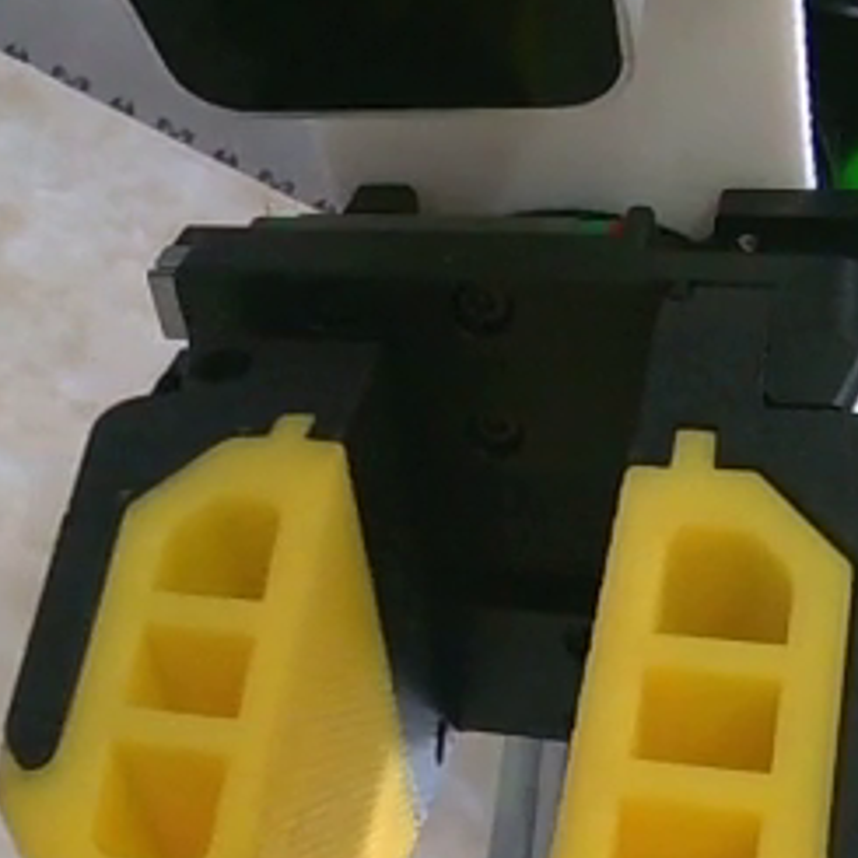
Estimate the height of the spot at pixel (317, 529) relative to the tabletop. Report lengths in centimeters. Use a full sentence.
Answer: The spot at pixel (317, 529) is 27.8 cm above the tabletop.
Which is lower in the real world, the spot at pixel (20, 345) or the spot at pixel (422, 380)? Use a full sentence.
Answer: The one that's lower is the spot at pixel (20, 345).
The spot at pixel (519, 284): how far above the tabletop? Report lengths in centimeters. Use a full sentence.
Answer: Measured up from the tabletop, the spot at pixel (519, 284) is at 29.4 cm.
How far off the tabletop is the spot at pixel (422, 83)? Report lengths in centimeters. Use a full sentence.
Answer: Measured up from the tabletop, the spot at pixel (422, 83) is at 30.9 cm.
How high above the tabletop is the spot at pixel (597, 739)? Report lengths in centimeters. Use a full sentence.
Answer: Relative to the tabletop, the height of the spot at pixel (597, 739) is 28.8 cm.
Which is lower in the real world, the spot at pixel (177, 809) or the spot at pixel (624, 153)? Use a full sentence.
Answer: Of the spot at pixel (177, 809) and the spot at pixel (624, 153), the spot at pixel (177, 809) is lower.
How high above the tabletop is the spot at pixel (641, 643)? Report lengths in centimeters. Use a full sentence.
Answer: The spot at pixel (641, 643) is 29.2 cm above the tabletop.
